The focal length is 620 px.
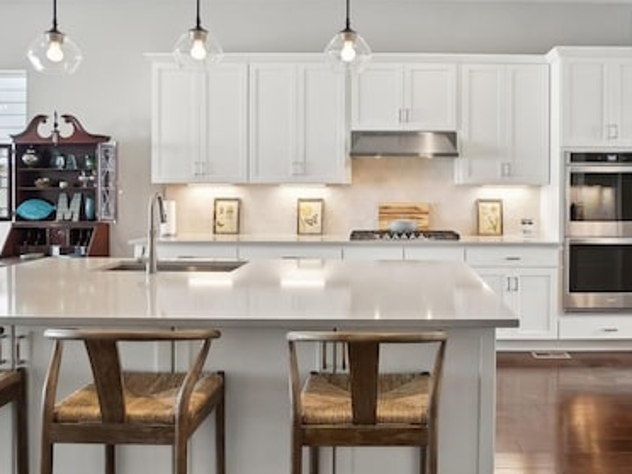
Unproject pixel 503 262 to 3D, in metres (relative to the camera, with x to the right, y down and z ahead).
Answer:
(1.52, 0.21, 4.87)

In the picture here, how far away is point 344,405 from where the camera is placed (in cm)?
203

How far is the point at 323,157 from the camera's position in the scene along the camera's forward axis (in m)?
5.22

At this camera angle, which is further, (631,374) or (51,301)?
(631,374)

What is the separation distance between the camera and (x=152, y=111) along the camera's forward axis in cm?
550

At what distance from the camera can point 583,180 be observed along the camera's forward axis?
4760 millimetres

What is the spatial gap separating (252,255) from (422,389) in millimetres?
3143

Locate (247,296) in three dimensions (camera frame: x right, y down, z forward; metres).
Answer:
(-0.26, 0.23, 2.51)

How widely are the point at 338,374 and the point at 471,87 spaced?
3441 millimetres

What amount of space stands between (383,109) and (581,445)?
3045 millimetres

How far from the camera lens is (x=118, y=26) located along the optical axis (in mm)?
5706

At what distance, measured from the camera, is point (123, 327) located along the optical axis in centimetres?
222

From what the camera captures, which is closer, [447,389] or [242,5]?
[447,389]

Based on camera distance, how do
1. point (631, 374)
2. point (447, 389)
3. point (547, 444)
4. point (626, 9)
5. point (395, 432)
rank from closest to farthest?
point (395, 432), point (447, 389), point (547, 444), point (631, 374), point (626, 9)

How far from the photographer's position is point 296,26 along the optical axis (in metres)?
5.51

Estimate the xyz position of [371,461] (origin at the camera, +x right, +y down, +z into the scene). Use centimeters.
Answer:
(22, 84, 239)

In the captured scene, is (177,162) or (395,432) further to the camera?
(177,162)

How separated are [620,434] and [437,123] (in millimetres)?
2799

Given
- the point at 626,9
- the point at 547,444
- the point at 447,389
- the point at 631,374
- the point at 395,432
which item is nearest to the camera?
the point at 395,432

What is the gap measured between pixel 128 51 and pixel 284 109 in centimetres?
161

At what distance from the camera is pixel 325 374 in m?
2.33

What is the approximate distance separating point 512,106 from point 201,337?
153 inches

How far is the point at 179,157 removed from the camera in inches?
212
